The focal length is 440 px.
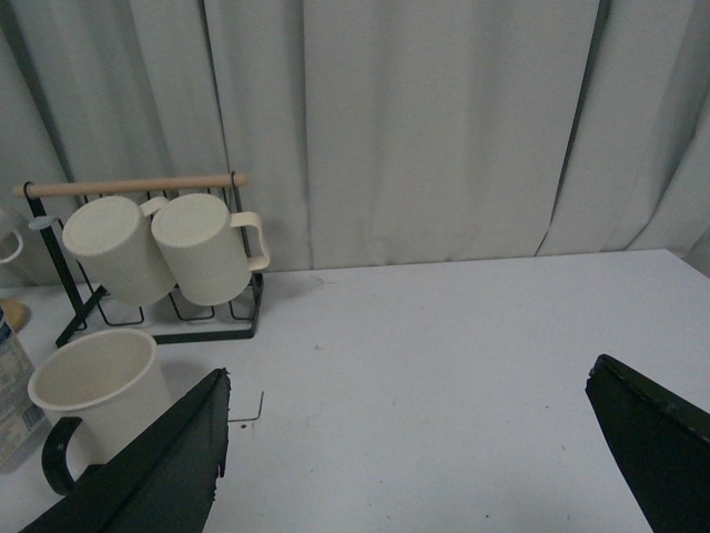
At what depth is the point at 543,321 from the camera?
1.775ft

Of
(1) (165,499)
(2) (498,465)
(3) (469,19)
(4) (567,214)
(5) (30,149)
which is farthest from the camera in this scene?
(4) (567,214)

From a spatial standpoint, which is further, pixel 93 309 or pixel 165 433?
pixel 93 309

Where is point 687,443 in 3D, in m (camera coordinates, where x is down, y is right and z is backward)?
(0.029, 0.055, -0.073)

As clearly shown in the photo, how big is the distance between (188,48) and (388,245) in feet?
1.14

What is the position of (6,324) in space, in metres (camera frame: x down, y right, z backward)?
(0.041, -0.274, -0.343)

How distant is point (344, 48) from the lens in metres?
0.47

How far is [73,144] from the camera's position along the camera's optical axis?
52.0 cm

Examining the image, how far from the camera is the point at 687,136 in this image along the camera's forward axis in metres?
0.56

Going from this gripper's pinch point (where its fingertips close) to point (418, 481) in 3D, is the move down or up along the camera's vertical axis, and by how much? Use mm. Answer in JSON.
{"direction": "down", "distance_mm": 148}

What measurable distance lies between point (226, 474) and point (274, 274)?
0.33 metres

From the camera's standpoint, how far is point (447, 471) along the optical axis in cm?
36.6

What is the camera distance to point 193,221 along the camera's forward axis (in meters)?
0.43

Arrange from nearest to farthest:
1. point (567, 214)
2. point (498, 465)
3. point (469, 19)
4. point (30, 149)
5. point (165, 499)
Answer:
point (165, 499)
point (498, 465)
point (469, 19)
point (30, 149)
point (567, 214)

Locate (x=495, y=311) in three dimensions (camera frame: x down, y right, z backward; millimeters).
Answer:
(50, 178, -561)

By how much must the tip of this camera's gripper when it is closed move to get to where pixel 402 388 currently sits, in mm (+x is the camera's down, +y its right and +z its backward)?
(96, 40, -349)

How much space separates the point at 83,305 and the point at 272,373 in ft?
0.86

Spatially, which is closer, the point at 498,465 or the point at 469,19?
the point at 498,465

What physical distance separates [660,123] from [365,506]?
1.857 ft

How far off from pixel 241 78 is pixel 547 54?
33.8 centimetres

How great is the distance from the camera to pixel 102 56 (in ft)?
1.50

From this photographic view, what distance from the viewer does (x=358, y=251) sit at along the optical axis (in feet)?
2.11

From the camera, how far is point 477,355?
49.0cm

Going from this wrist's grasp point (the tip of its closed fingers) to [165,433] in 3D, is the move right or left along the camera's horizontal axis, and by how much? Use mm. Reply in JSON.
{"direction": "left", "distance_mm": 41}

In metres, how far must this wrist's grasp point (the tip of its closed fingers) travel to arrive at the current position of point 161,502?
0.05

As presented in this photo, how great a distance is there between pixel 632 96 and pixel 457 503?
489 millimetres

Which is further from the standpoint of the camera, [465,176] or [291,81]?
[465,176]
